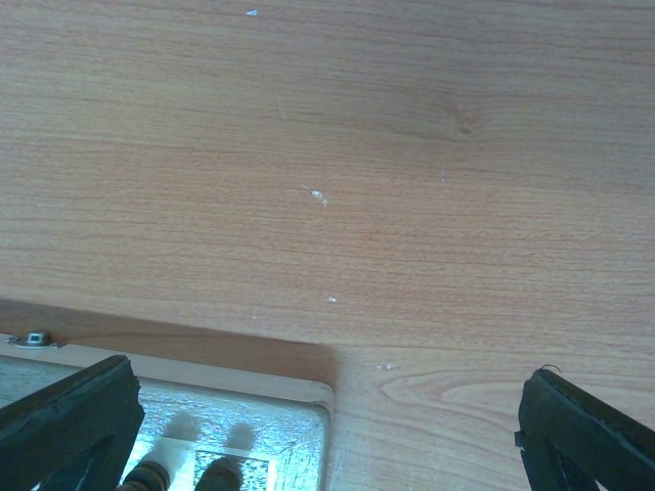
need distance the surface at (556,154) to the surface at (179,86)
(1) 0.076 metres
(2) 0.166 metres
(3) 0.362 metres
2

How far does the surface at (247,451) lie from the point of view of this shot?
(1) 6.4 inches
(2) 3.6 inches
1

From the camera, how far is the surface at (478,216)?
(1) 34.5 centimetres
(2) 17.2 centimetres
2

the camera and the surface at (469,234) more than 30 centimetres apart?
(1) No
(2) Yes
1

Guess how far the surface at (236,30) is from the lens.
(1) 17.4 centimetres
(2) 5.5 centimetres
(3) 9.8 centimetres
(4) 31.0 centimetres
1

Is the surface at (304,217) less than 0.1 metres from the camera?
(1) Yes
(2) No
2

